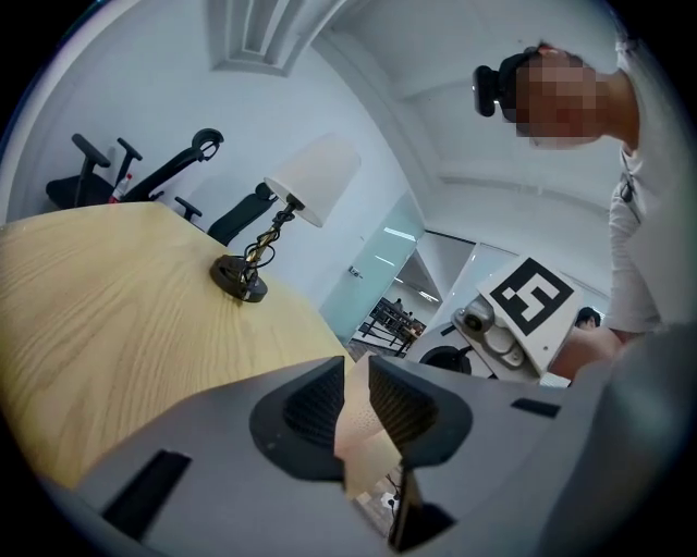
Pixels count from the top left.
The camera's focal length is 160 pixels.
| d(the spot at column 392, row 295, the spot at column 479, row 156) (m) | 3.56 |
| nearer item, the spot at column 306, row 280 vs the spot at column 441, row 287 | spot at column 306, row 280 |
| the spot at column 392, row 295 camera distance (m) | 4.33 |
| distance from the spot at column 341, row 244 to the spot at column 463, row 255 (m) | 1.96 |
| est. distance the spot at column 265, row 300 to the spot at column 441, row 287 (m) | 4.08 |
| the spot at column 463, row 255 or the spot at column 265, row 300 in front | spot at column 265, row 300 |
